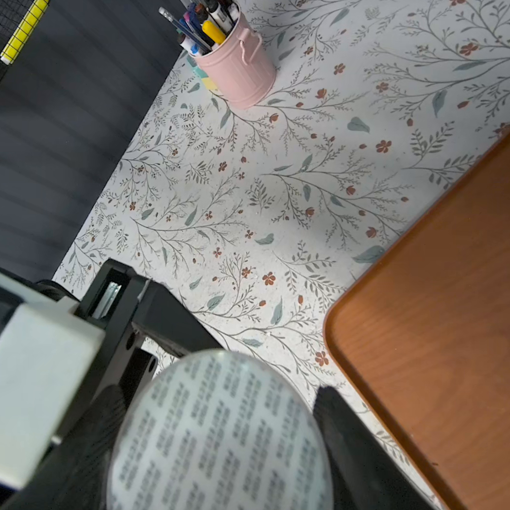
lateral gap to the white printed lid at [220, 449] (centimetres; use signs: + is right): -0.1
